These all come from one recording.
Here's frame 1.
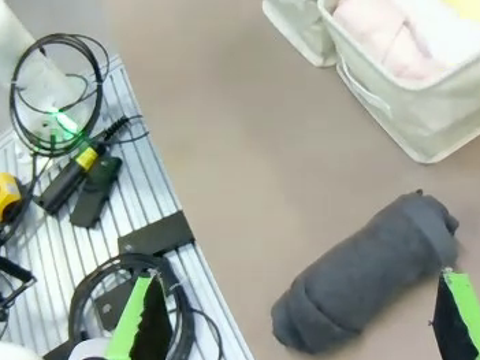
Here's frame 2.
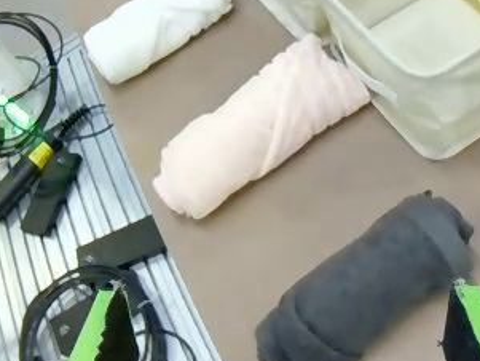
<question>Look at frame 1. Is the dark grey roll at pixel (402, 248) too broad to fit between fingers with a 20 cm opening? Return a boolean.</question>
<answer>False</answer>
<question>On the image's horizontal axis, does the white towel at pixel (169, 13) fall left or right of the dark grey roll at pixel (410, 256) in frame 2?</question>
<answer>Left.</answer>
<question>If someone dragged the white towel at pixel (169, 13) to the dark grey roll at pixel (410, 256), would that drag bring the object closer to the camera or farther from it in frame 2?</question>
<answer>Closer.</answer>
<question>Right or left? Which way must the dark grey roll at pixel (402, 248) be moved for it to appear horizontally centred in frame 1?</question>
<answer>Left.</answer>
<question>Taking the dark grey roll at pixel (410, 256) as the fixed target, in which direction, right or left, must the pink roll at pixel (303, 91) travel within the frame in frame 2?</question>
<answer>Right.</answer>
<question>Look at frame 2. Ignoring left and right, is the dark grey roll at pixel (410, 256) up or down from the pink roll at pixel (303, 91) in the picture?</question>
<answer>Down.</answer>
